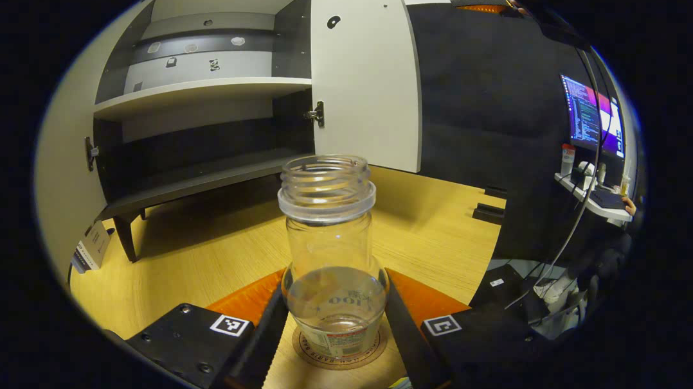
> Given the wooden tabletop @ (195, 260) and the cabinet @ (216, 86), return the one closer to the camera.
Of the cabinet @ (216, 86) and the wooden tabletop @ (195, 260), the one nearer the lens is the cabinet.
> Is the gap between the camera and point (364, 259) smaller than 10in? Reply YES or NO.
YES
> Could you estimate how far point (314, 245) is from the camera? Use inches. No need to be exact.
Along the camera's viewing axis, point (314, 245) is 4in out.
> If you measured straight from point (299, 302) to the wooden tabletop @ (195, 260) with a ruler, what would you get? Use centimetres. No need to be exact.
The real-world distance between point (299, 302) and the wooden tabletop @ (195, 260) is approximately 33cm.
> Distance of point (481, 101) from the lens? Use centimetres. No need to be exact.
The camera is separated from point (481, 101) by 98cm.
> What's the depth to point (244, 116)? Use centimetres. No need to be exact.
The range from the camera to point (244, 116) is 52cm.
